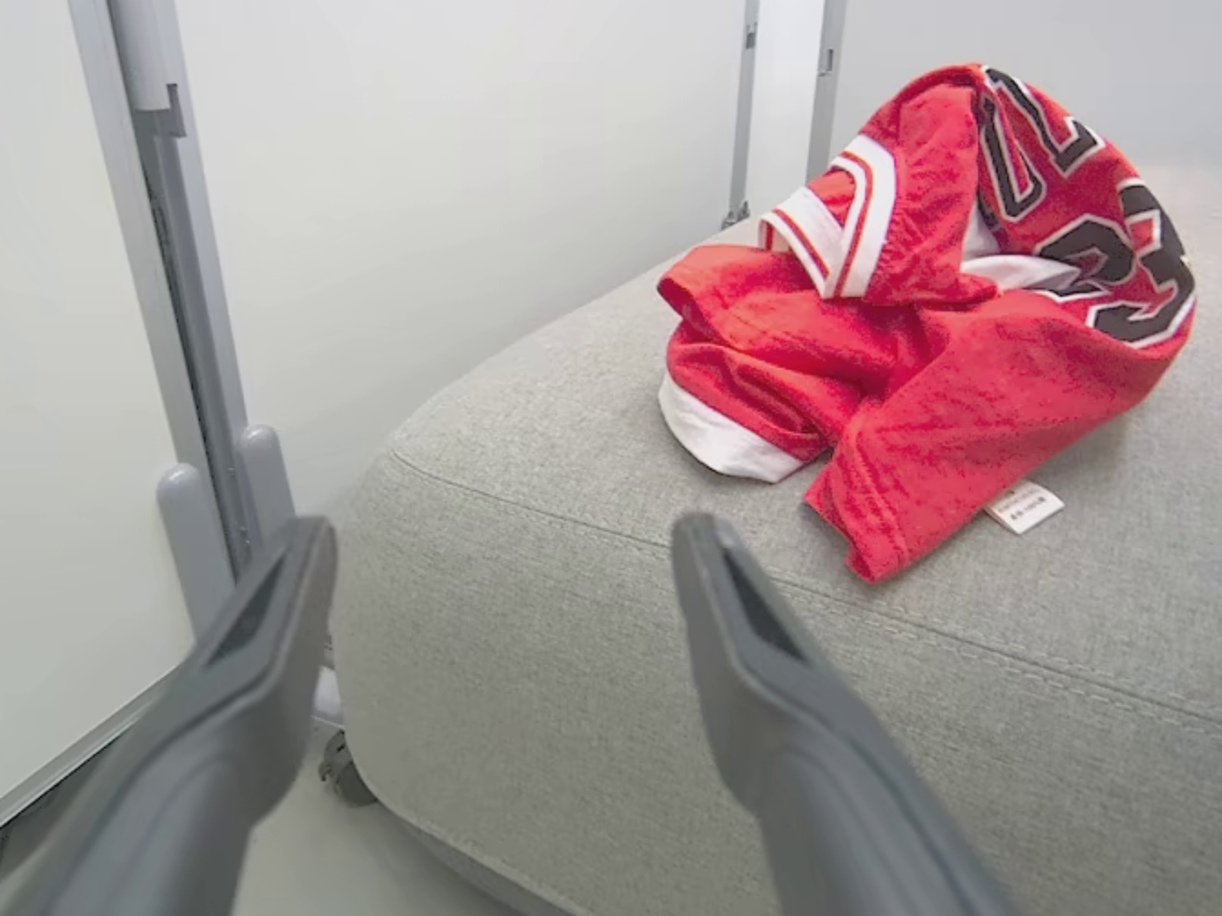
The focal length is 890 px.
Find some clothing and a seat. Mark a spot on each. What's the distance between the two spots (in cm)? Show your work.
Clothing: at (929, 341), depth ≈ 36.1 cm
Seat: at (1184, 667), depth ≈ 28.9 cm
Gap in the image plane ≈ 13.0 cm
Depth gap = 36.1 - 28.9 = 7.2 cm
Distance = sqrt(gap in the image plane^2 + depth gap^2) = sqrt(13.0^2 + 7.2^2) = 14.9 cm
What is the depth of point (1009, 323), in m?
0.339
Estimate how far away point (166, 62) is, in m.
0.587
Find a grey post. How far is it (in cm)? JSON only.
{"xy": [164, 215], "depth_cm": 62.1}
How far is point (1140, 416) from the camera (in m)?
0.393
